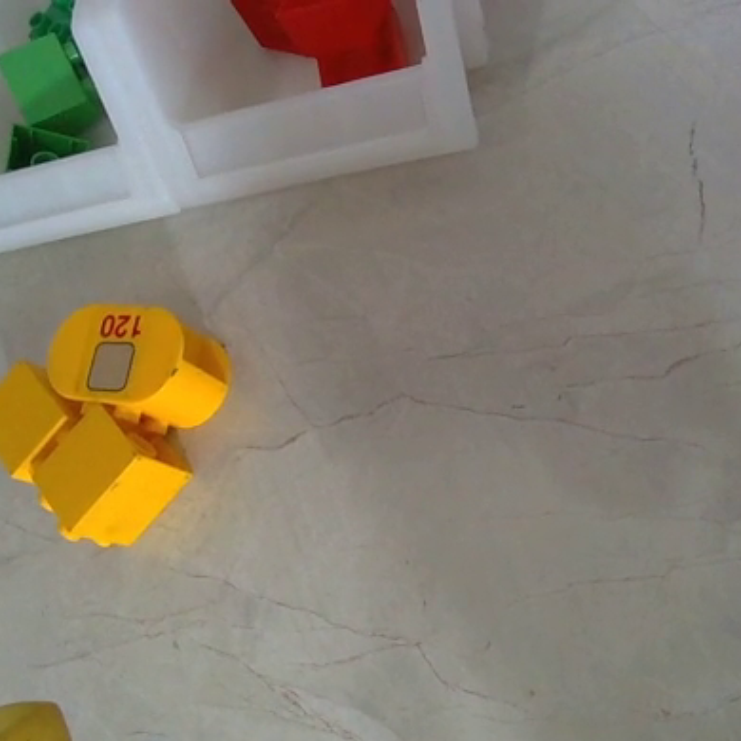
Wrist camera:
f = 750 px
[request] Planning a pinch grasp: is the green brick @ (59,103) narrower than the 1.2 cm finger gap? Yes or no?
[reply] no
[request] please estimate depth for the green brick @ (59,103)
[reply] 32.7 cm
